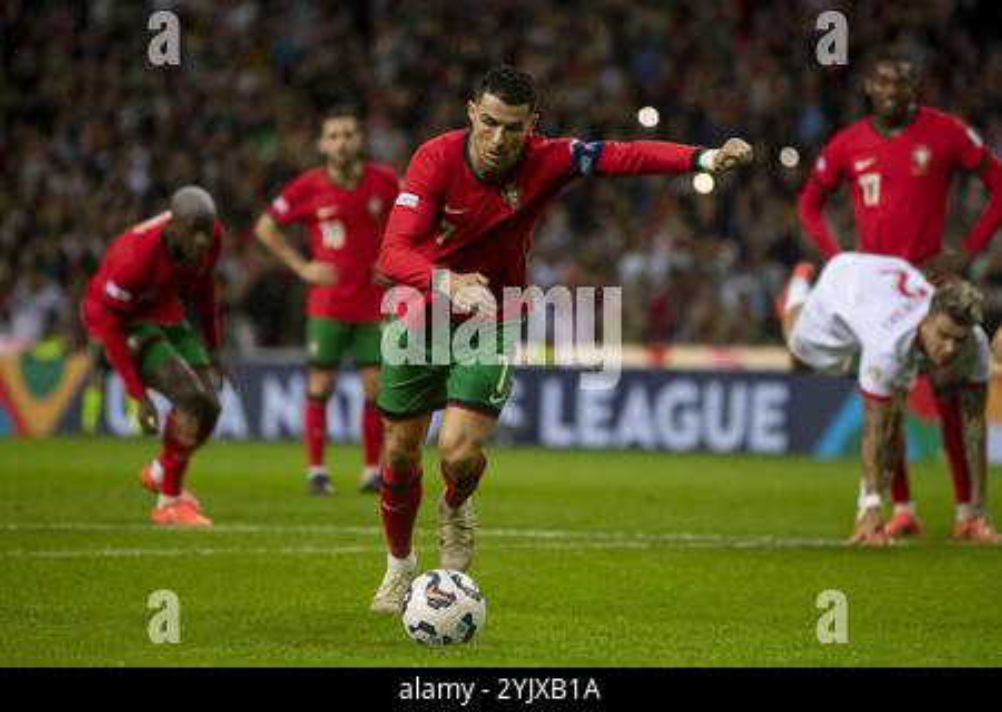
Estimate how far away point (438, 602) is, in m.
8.258
